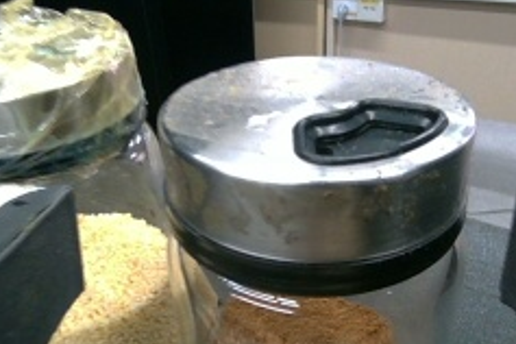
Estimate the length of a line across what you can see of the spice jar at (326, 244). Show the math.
Real size ≈ 4.5 cm
Opposite edges: (180, 242), (454, 246)
Size in pixels = √((454 − 180)² + (246 − 242)²) = 274 px
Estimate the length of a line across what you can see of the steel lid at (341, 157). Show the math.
Real size ≈ 4.6 cm
Opposite edges: (168, 176), (472, 144)
Size in pixels = √((472 − 168)² + (176 − 144)²) = 306 px
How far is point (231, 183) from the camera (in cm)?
6.6
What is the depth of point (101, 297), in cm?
13.2
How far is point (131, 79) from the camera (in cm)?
12.1
